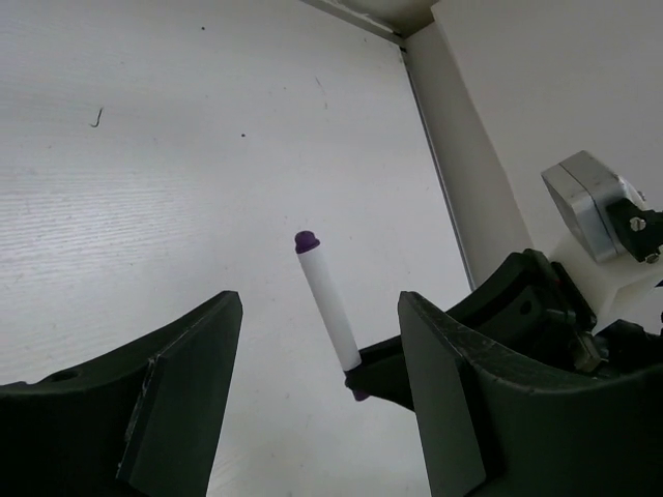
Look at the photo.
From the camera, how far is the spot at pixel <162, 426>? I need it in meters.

0.082 m

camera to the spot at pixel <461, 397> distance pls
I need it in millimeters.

78 mm

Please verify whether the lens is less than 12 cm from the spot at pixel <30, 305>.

No

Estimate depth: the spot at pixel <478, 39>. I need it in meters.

0.671 m

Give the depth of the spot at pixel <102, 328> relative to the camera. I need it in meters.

0.276 m

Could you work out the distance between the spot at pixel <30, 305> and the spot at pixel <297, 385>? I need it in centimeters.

22.6 cm

